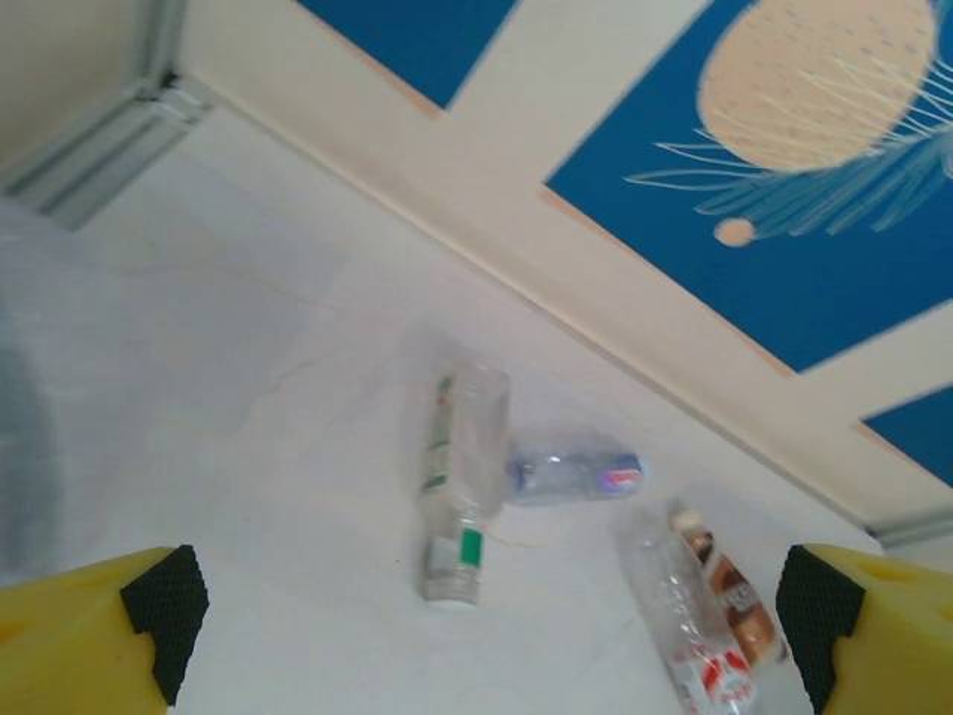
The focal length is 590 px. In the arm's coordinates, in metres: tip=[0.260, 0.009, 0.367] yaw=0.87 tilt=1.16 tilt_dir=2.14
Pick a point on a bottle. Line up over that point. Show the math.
Bottle: at (465, 477)
Where the gripper would land: below the picture
Error right in the picture: about 0.177 m
Error up in the picture: about 0.169 m
Picture right, in the arm's axes = (cos(yaw), sin(yaw)) = (cos(0.87), sin(0.87)) = (0.645, 0.764)
Picture up, in the arm's axes = (-sin(yaw), cos(yaw)) = (-0.764, 0.645)
Move = error right * picture right + error up * picture up = 0.177 * (0.645, 0.764) + 0.169 * (-0.764, 0.645) = (-0.015, 0.244) m
New position = tip + move = (0.260, 0.009) + (-0.015, 0.244) = (0.245, 0.253) m
Distance to move = sqrt((-0.015)^2 + 0.244^2) = 0.244 m
Lined up already (within 0.02 m)? 0.244 >= 0.02, so no
